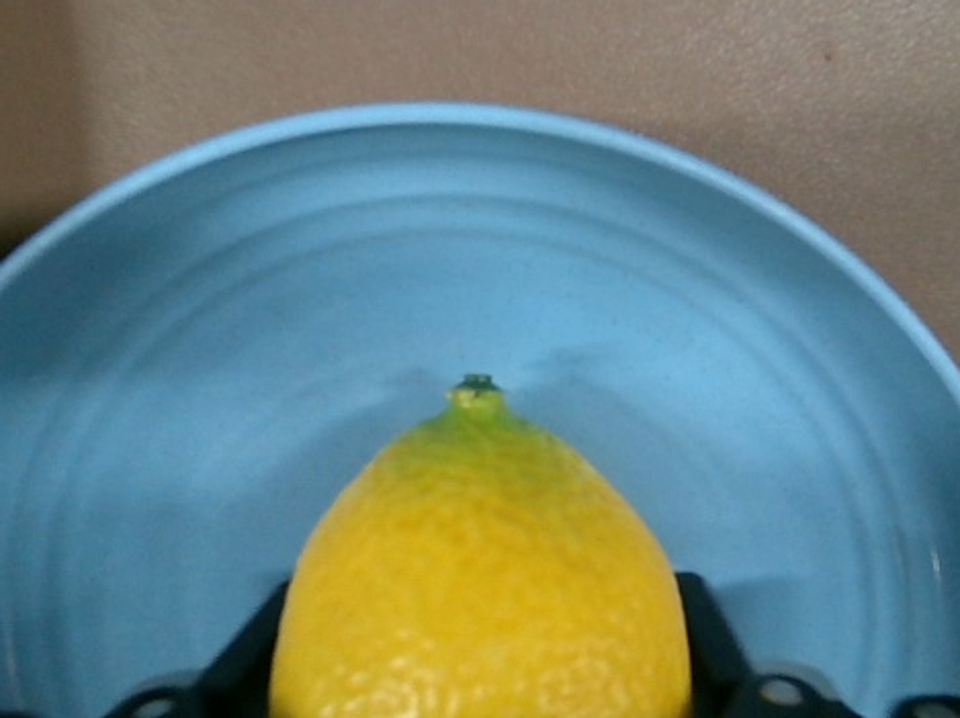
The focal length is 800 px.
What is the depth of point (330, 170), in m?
0.12
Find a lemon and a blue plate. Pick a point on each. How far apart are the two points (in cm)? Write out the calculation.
Lemon: pixel (484, 637), depth ≈ 9.0 cm
Blue plate: pixel (123, 432), depth ≈ 13.4 cm
Offset in the image plane ≈ 6.7 cm
Depth offset = 13.4 - 9.0 = 4.4 cm
Total distance = √(offset in the image plane² + depth offset²) = √(6.7² + 4.4²) = 8.0 cm
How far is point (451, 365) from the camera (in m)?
0.14
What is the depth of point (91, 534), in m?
0.14
